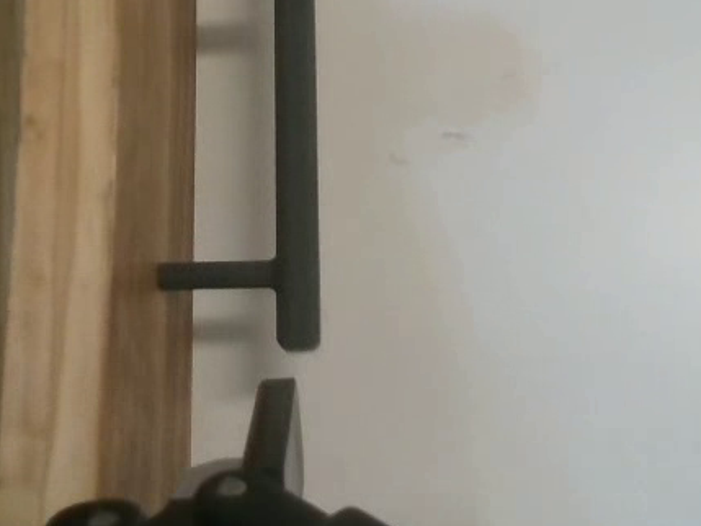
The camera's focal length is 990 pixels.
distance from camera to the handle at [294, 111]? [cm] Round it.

About 35 cm

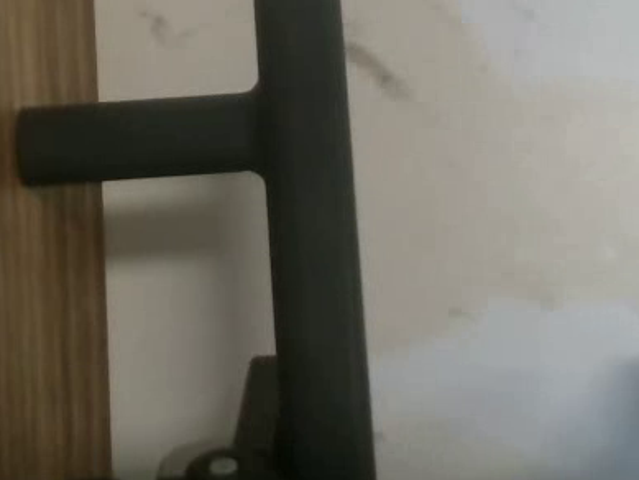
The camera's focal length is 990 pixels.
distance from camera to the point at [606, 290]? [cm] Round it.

About 23 cm

